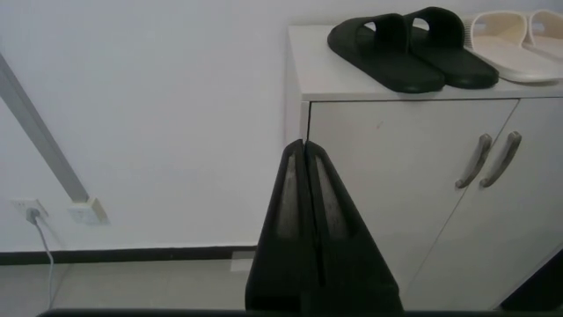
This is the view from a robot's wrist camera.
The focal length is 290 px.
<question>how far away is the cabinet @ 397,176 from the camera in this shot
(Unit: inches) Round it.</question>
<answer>15 inches.</answer>
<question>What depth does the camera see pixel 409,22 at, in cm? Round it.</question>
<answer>36 centimeters.</answer>
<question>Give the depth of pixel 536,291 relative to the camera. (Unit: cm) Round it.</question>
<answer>61 centimeters.</answer>
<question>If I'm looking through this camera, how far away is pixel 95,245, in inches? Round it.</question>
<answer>35 inches.</answer>
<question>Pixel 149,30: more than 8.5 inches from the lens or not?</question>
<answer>Yes.</answer>
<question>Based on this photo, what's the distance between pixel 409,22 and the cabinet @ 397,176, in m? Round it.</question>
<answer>0.20 meters.</answer>
